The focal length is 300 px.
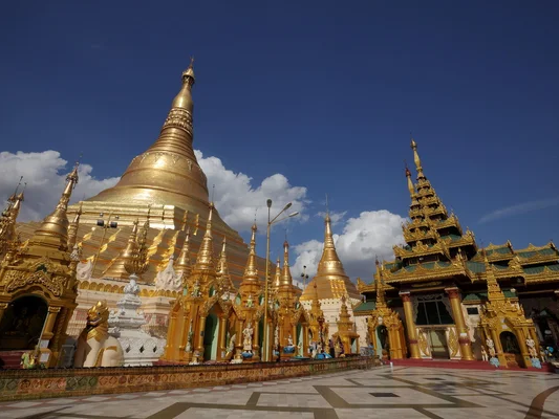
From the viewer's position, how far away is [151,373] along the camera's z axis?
339 inches

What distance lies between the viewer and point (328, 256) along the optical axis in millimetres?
37986

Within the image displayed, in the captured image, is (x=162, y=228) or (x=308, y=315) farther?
(x=162, y=228)

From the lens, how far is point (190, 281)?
1761cm

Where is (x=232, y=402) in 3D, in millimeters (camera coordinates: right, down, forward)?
(-1103, 4521, 6948)

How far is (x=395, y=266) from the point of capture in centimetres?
2600

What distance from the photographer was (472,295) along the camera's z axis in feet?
67.6

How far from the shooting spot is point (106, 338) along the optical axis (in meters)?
9.93

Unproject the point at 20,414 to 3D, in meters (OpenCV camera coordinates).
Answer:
(-4.75, 3.76, 5.46)

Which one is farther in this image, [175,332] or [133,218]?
[133,218]

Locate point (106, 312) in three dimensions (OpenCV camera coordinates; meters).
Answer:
(-5.75, 3.44, 9.90)

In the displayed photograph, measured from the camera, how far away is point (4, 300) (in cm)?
920

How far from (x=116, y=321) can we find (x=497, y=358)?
20.1 meters

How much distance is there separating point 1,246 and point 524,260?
113 feet

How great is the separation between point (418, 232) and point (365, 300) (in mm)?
8354

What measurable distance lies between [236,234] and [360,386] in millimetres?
29332

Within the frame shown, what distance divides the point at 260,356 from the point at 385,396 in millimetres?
10500

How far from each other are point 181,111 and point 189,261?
29866 millimetres

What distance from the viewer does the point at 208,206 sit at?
38233mm

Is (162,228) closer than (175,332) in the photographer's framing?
No

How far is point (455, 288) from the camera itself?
20040 mm

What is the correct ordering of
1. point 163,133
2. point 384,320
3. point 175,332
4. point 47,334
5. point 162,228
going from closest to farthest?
point 47,334
point 175,332
point 384,320
point 162,228
point 163,133

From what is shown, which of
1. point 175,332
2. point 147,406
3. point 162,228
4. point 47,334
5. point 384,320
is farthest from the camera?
point 162,228
